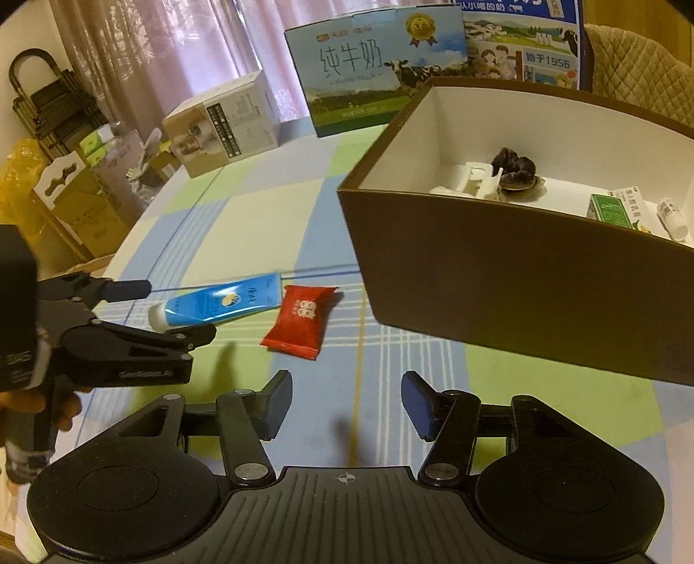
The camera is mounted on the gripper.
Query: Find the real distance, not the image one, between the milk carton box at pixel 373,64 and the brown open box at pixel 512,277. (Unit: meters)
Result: Approximately 0.430 metres.
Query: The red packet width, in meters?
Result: Approximately 0.038 metres.
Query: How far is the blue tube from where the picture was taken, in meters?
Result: Maybe 0.294 metres.
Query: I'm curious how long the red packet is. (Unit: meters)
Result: It's 0.057 metres long.
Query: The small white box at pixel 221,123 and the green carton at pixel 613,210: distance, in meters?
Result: ~0.554 metres
